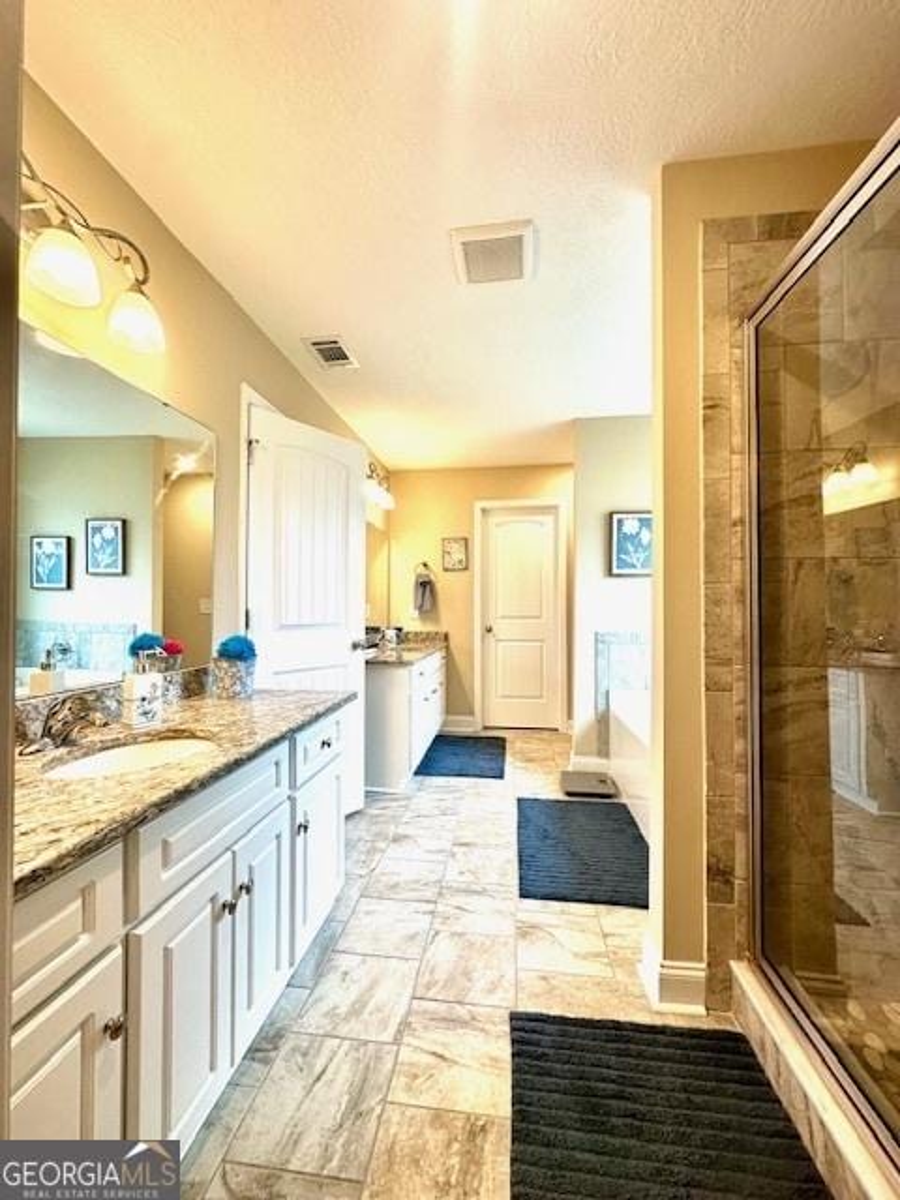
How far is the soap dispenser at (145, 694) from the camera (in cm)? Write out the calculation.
Edges: (143, 651), (143, 726)
Actual span ~ 22.4 cm
Span in the image = 726 - 651 = 75 px
Focal length ~ 530 px
Distance from the camera = focal length * actual span / span in the image = 530 * 22.4 / 75 = 158.3 cm
